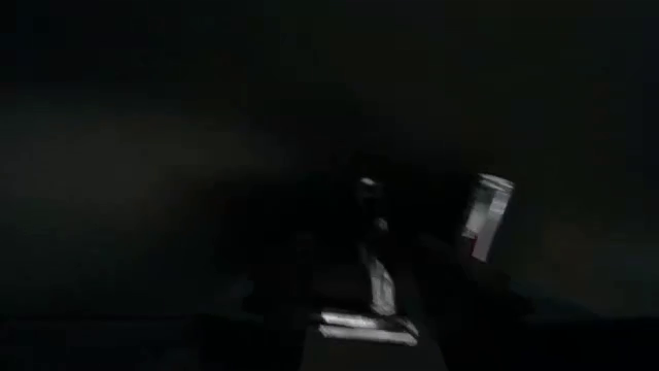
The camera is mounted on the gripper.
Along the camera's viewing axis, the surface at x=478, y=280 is 7.1 cm out.
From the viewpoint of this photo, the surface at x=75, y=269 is 11.9 cm away.
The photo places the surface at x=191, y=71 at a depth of 11.1 cm.
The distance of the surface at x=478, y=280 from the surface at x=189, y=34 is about 11.2 cm.
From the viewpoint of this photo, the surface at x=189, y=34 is 10.9 cm away.
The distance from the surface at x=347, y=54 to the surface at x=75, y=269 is 12.3 cm.
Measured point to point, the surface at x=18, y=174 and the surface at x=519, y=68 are 17.7 cm apart.
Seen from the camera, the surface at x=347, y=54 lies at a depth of 11.2 cm.
